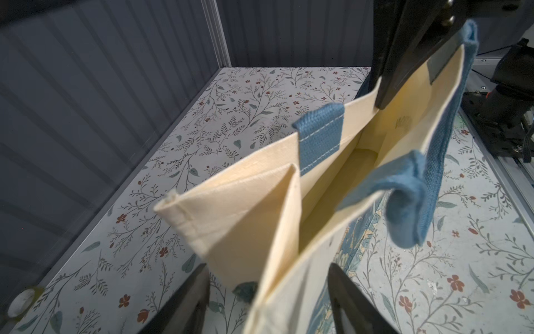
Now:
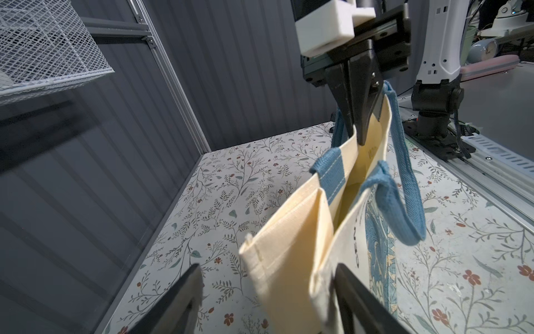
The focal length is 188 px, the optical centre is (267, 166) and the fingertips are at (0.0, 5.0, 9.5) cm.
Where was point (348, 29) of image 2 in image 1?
out of view
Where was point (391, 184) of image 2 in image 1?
[419, 196]
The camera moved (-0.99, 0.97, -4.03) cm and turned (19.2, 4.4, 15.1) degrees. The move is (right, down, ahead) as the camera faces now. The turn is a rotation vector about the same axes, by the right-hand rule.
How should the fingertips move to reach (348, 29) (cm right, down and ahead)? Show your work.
Match in image 1: out of view, so can't triangulate
Depth by eye ≈ 12.2 cm
Right of the camera ≈ 5.3 cm
Down from the camera ≈ -8.3 cm
From the fingertips = (right, down, depth) - fingertips = (5.3, -8.3, 12.2) - (0.0, 5.0, 9.5) = (5.3, -13.3, 2.7) cm
Would the fingertips close on that exact spot? no
